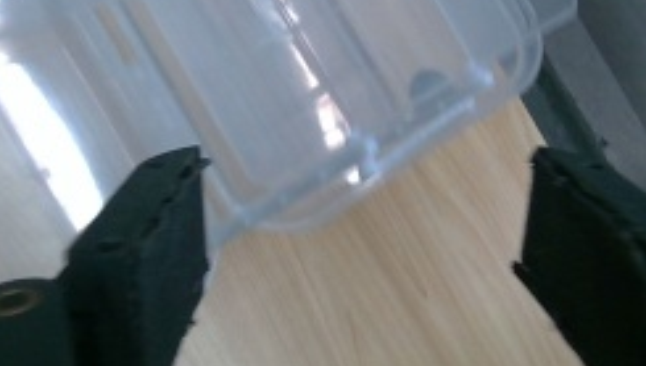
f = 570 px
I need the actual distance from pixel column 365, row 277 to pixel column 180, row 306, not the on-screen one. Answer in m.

0.297 m.

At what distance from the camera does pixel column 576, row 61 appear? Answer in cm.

138.0 cm.

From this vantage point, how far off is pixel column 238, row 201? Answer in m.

0.343 m.

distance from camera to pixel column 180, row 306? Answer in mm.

87 mm.

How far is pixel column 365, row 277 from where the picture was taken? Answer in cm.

37.7 cm.

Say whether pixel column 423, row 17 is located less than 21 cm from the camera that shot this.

Nope.

